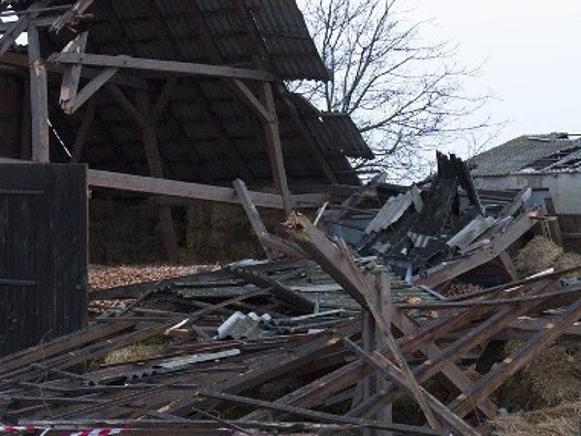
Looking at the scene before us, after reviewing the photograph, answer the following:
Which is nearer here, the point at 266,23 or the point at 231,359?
the point at 231,359

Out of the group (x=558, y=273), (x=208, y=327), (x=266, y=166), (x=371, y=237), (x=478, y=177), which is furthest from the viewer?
(x=478, y=177)

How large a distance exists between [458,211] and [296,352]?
822cm

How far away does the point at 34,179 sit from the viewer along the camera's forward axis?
18.9 m

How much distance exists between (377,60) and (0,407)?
1251 inches

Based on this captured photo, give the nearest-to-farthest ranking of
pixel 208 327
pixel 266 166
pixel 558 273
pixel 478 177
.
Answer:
pixel 558 273
pixel 208 327
pixel 266 166
pixel 478 177

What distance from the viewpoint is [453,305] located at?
13462 millimetres

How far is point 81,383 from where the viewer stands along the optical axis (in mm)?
15977

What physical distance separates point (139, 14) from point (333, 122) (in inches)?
149

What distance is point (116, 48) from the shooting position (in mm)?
25718

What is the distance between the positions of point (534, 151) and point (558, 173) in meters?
2.76

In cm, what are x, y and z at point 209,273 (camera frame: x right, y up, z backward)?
(-107, -74, -1959)

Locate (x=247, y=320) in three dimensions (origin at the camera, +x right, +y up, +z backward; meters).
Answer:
(-0.49, -1.18, -16.99)

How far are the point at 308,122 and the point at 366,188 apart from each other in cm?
152

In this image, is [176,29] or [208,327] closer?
[208,327]

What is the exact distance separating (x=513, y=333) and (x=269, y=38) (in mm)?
10799

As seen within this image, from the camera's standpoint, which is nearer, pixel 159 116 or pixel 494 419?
pixel 494 419

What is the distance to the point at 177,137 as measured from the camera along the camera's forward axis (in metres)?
27.3

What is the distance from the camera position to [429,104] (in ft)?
149

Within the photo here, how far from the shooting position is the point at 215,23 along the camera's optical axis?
78.9 ft

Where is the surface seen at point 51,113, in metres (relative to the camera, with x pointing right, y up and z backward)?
(-4.54, 1.98, -28.07)

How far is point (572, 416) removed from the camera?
1424 centimetres

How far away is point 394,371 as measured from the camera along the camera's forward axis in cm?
1226
